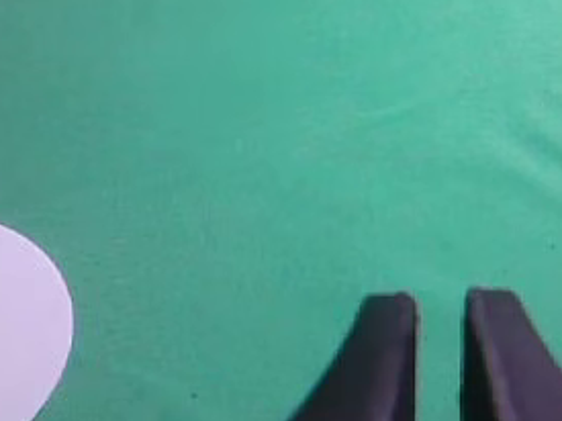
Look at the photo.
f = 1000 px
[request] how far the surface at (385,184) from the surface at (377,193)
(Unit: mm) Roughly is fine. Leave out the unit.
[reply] 6
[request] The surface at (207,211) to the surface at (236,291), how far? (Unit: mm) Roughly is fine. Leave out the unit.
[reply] 43
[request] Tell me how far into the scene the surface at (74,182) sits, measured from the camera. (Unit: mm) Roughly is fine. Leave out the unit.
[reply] 461
